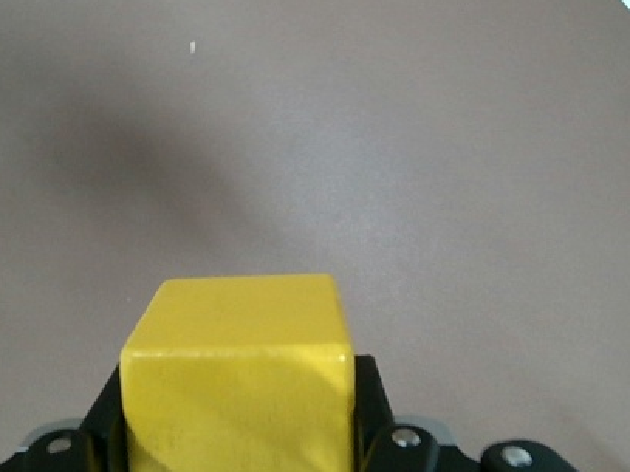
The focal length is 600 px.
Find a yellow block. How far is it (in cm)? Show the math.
Position in the image: (237, 364)
Edge pixels: (124, 405), (352, 405)
Span in the image = 352 − 124 = 228 px
Physical span ≈ 4.9 cm
Distance = focal length × physical span ÷ span in the image = 600 × 4.9 ÷ 228 = 12.9 cm
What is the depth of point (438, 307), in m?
0.362
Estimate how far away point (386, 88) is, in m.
0.352
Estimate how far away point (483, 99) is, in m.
0.358
